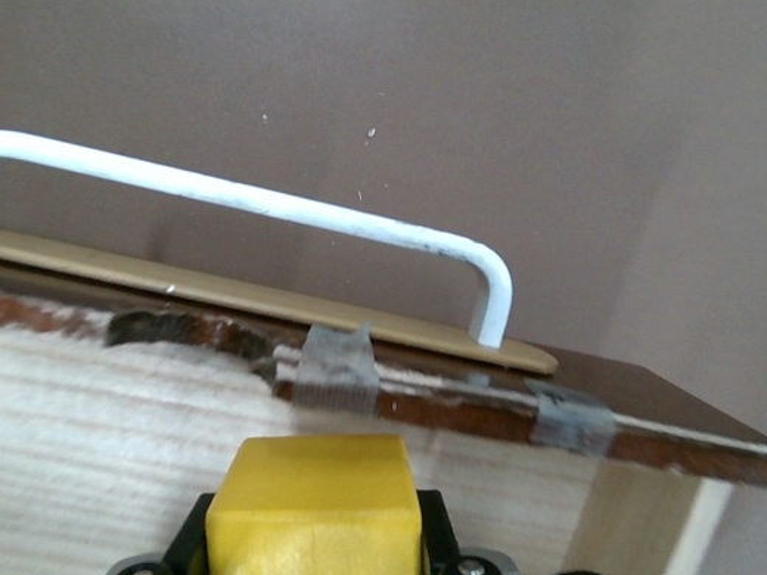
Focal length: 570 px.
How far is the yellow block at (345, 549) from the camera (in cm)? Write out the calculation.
Actual size ≈ 4.9 cm
Opposite edges: (207, 549), (421, 549)
Size in pixels = 421 - 207 = 214 px
Distance = focal length * actual size / size in pixels = 570 * 4.9 / 214 = 13.1 cm
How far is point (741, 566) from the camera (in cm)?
36.7
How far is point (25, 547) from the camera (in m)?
0.209
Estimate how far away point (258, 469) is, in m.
0.151
